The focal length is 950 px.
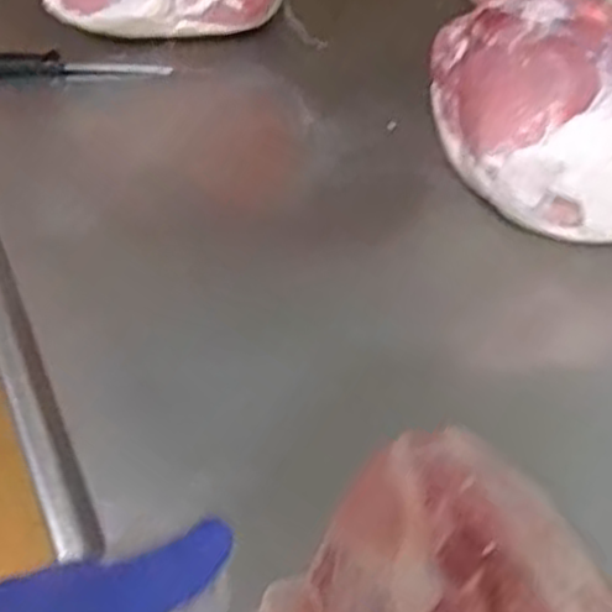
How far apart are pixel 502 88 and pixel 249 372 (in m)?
0.360

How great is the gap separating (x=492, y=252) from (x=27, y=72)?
687 millimetres

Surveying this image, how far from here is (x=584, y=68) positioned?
0.904m

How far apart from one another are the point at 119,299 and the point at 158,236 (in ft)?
0.367

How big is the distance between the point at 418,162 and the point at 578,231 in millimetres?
234

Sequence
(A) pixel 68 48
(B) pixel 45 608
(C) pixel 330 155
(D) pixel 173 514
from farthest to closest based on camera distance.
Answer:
(A) pixel 68 48
(C) pixel 330 155
(D) pixel 173 514
(B) pixel 45 608

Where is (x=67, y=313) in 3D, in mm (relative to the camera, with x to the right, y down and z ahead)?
(-354, 11, 1395)

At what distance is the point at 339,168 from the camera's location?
111.5cm

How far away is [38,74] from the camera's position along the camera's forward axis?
1300 millimetres

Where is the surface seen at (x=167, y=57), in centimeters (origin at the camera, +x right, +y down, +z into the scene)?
(-19.4, -34.7, 131.8)

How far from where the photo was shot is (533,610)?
480 mm

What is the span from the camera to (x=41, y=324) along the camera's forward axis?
138.8cm

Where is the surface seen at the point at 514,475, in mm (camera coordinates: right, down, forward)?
(122, 99, 557)

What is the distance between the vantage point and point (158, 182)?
138.0cm

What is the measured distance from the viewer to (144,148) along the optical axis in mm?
1362

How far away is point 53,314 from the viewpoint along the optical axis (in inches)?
54.71

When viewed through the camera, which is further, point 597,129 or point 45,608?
point 597,129

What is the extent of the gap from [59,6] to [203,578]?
3.355ft

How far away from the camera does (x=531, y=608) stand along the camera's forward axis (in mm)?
480

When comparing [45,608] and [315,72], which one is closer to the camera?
[45,608]

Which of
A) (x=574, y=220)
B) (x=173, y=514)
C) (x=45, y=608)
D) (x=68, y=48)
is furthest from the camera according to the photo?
(x=68, y=48)

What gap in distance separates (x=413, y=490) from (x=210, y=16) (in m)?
0.858

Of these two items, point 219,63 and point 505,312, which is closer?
point 505,312
